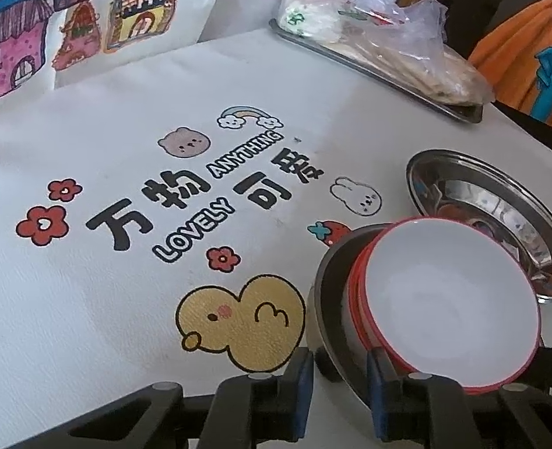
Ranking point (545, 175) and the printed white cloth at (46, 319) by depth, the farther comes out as point (545, 175).
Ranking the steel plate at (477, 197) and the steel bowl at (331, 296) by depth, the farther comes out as the steel plate.
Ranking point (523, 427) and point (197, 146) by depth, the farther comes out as point (197, 146).
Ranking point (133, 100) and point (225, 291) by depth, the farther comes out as point (133, 100).
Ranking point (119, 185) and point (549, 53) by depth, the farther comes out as point (549, 53).
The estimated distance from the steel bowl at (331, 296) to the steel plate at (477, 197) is 9.6 inches.
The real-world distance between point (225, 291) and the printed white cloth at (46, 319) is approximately 3.8 inches.
